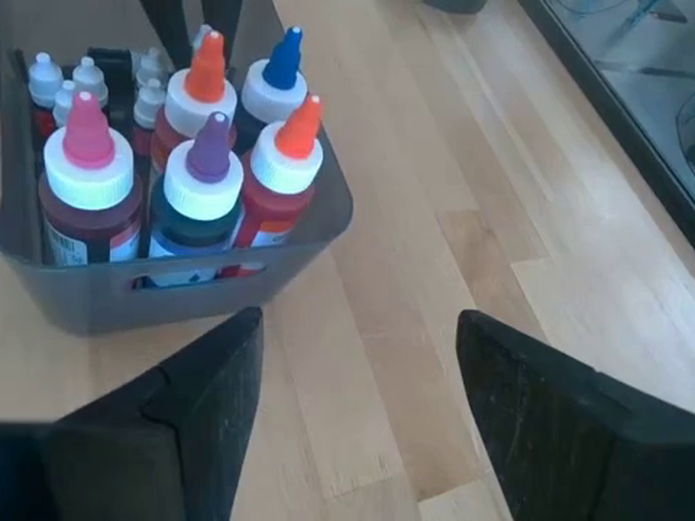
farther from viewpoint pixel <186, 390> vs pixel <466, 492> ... pixel <466, 492>
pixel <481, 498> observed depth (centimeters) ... 25
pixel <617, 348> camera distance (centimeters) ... 36
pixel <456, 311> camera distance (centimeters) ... 31
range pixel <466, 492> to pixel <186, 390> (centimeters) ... 23
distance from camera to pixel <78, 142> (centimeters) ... 14
